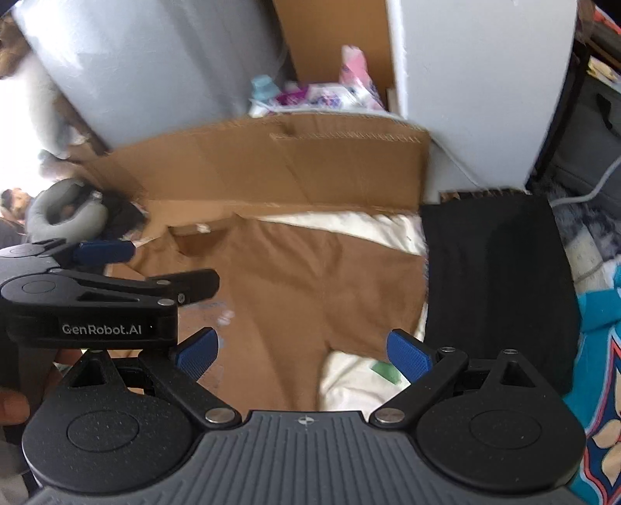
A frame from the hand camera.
**Question:** Of the grey neck pillow at <65, 214> and the brown T-shirt at <294, 280>, which has the smaller depth?
**Answer:** the brown T-shirt

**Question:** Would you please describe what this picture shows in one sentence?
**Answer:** A black gripper with blue fingertips is held over a brown T-shirt lying by an open cardboard box, with a folded black cloth to the right and assorted household items around it.

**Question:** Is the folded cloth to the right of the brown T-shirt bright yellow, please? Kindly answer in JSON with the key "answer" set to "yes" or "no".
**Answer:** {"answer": "no"}

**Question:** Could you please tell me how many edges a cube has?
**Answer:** A cube has 12 edges.

**Question:** What depth would a depth sensor at the camera report for the point at <168, 324>?
**Answer:** 3.5 inches

**Question:** What's the 3D distance the grey neck pillow at <65, 214> to the brown T-shirt at <294, 280>?
**Answer:** 30.8 inches

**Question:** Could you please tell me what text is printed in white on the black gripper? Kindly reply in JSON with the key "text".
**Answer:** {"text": "GenRobot.AI"}

